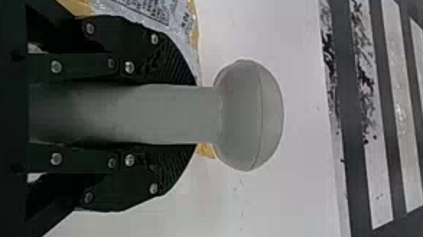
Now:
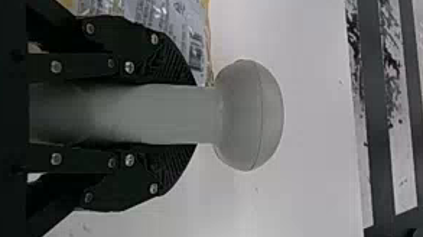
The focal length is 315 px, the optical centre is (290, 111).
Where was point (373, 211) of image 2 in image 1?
[350, 226]
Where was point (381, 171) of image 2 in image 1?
[358, 186]
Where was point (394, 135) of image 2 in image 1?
[369, 150]
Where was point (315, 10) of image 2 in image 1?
[294, 42]
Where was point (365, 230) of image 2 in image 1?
out of view
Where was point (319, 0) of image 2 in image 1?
[298, 32]
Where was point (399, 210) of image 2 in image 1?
[375, 224]
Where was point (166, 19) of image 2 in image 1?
hidden
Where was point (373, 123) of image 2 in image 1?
[349, 140]
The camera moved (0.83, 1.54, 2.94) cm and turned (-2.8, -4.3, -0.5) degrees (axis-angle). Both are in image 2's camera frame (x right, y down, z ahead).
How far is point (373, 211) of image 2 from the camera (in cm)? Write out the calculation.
In image 1: (350, 226)
Lens distortion: small
Corrected for the turn = (350, 226) rotated by (2.8, 4.3, 0.5) degrees = (373, 211)
Shift in x = 373 - 373 = 0 px, too small to triangulate
Estimated depth: about 200.1 cm
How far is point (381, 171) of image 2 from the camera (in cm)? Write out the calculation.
In image 1: (358, 186)
Lens distortion: small
Corrected for the turn = (358, 186) rotated by (2.8, 4.3, 0.5) degrees = (382, 172)
Shift in x = 382 - 381 = 1 px, too small to triangulate
Estimated depth: about 213.9 cm
